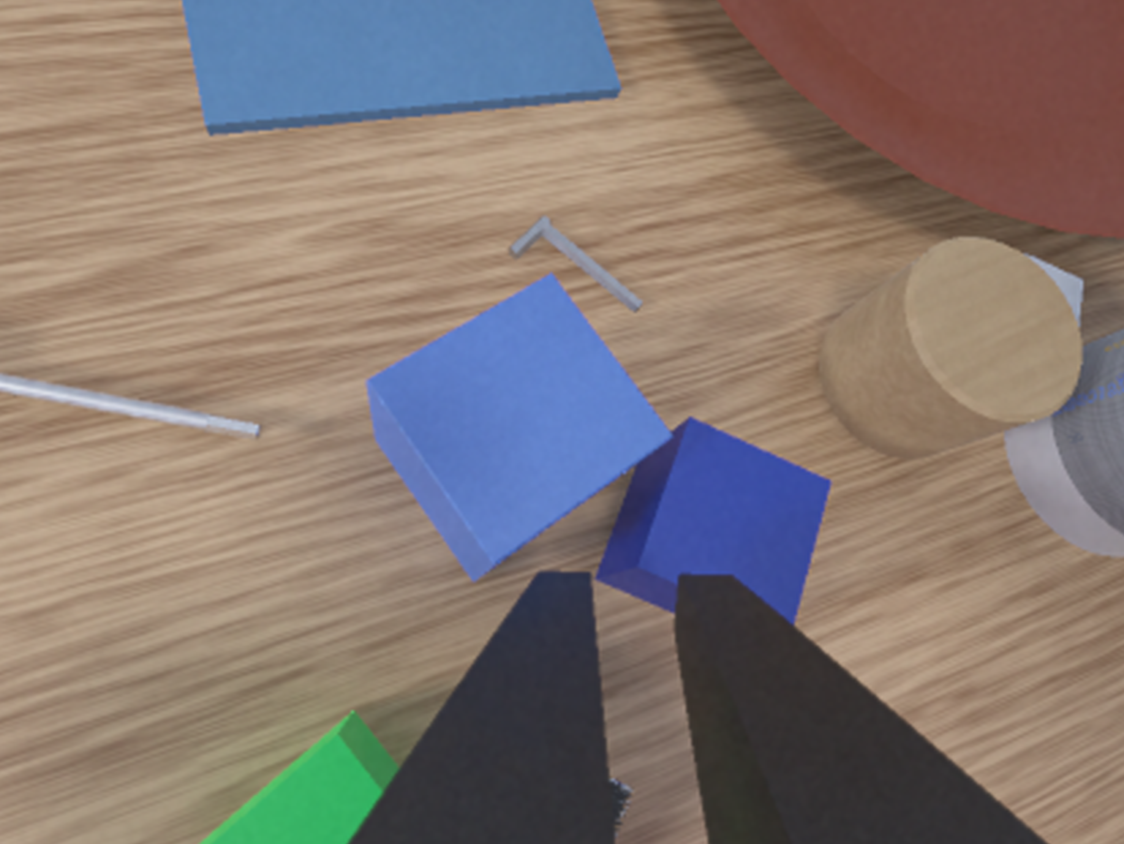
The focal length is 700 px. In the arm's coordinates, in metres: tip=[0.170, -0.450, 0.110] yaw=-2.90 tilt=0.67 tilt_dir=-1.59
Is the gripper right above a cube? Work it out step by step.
Cube: pixel (714, 521)
Going straight down, the gripper lands at: (550, 612)
Offset right in the picture ≈ 0.025 m
Offset up in the picture ≈ 0.017 m
Picture right, in the arm's axes = (cos(yaw), sin(yaw)) = (cos(-2.90), sin(-2.90)) = (-0.971, -0.239)
Picture up, in the arm's axes = (-sin(yaw), cos(yaw)) = (0.239, -0.971)
Move = offset right × picture right + offset up × picture up = 0.025 × (-0.971, -0.239) + 0.017 × (0.239, -0.971) = (-0.020, -0.022) m
Goal = tip + move = (0.170, -0.450) + (-0.020, -0.022) = (0.150, -0.472) m
Length of the move = √((-0.020)² + (-0.022)²) = 0.030 m
Lined up (within 0.02 m)? 0.030 ≥ 0.02, so no
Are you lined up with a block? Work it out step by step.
Block: pixel (510, 423)
Going straight down, the gripper lands at: (550, 612)
Offset right in the picture ≈ -0.016 m
Offset up in the picture ≈ 0.030 m
Picture right, in the arm's axes = (cos(yaw), sin(yaw)) = (cos(-2.90), sin(-2.90)) = (-0.971, -0.239)
Picture up, in the arm's axes = (-sin(yaw), cos(yaw)) = (0.239, -0.971)
Move = offset right × picture right + offset up × picture up = -0.016 × (-0.971, -0.239) + 0.030 × (0.239, -0.971) = (0.023, -0.025) m
Goal = tip + move = (0.170, -0.450) + (0.023, -0.025) = (0.193, -0.475) m
Length of the move = √(0.023² + (-0.025)²) = 0.034 m
Lined up (within 0.02 m)? 0.034 ≥ 0.02, so no
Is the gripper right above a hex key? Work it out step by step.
Hex key: pixel (575, 257)
Going straight down, the gripper lands at: (550, 612)
Offset right in the picture ≈ 0.003 m
Offset up in the picture ≈ 0.087 m
Picture right, in the arm's axes = (cos(yaw), sin(yaw)) = (cos(-2.90), sin(-2.90)) = (-0.971, -0.239)
Picture up, in the arm's axes = (-sin(yaw), cos(yaw)) = (0.239, -0.971)
Move = offset right × picture right + offset up × picture up = 0.003 × (-0.971, -0.239) + 0.087 × (0.239, -0.971) = (0.018, -0.085) m
Goal = tip + move = (0.170, -0.450) + (0.018, -0.085) = (0.188, -0.535) m
Length of the move = √(0.018² + (-0.085)²) = 0.087 m
Lined up (within 0.02 m)? 0.087 ≥ 0.02, so no
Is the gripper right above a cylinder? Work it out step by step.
Cylinder: pixel (951, 352)
Going straight down, the gripper lands at: (550, 612)
Offset right in the picture ≈ 0.078 m
Offset up in the picture ≈ 0.055 m
Picture right, in the arm's axes = (cos(yaw), sin(yaw)) = (cos(-2.90), sin(-2.90)) = (-0.971, -0.239)
Picture up, in the arm's axes = (-sin(yaw), cos(yaw)) = (0.239, -0.971)
Move = offset right × picture right + offset up × picture up = 0.078 × (-0.971, -0.239) + 0.055 × (0.239, -0.971) = (-0.063, -0.072) m
Goal = tip + move = (0.170, -0.450) + (-0.063, -0.072) = (0.107, -0.522) m
Length of the move = √((-0.063)² + (-0.072)²) = 0.096 m
Lined up (within 0.02 m)? 0.096 ≥ 0.02, so no
